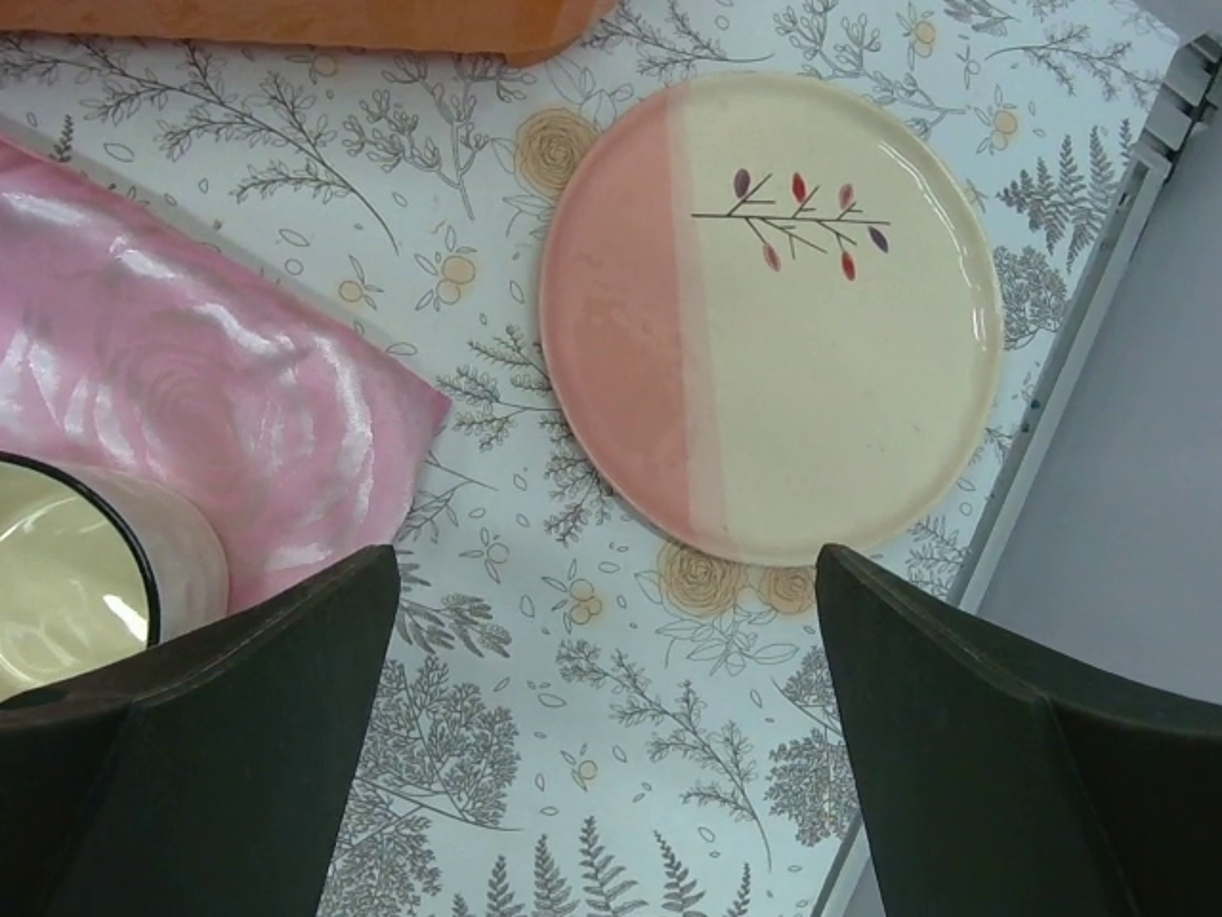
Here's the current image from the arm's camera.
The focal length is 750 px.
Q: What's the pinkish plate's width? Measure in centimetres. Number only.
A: 21.2
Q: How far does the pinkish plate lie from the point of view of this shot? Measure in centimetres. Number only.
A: 32.3
